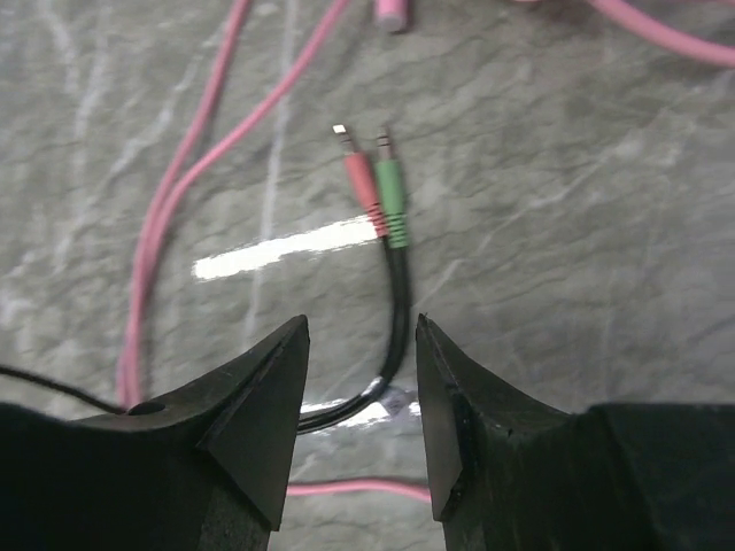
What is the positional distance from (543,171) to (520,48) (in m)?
0.047

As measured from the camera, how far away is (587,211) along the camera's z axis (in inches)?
6.48

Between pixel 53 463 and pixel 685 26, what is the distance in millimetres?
203

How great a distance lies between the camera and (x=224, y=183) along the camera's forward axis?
201mm

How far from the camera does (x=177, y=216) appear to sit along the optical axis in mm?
209

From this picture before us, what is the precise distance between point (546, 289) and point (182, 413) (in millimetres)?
137

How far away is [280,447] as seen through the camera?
0.109 metres

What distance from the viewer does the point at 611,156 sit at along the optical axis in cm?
16.2

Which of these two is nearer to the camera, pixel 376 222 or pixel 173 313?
pixel 376 222

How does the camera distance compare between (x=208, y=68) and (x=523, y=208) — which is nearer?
(x=523, y=208)

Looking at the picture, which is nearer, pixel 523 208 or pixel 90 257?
pixel 523 208

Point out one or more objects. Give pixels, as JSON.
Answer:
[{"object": "black cable", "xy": [399, 301]}]

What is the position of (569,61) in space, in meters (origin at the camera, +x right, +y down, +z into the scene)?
(0.070, -0.077, 0.163)

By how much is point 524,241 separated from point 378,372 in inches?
3.09

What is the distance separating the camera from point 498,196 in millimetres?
172

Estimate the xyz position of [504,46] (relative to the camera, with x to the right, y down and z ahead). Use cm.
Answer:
(4.8, -8.5, 16.9)

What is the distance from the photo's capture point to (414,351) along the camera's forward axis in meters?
0.184

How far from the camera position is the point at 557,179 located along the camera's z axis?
0.167 meters
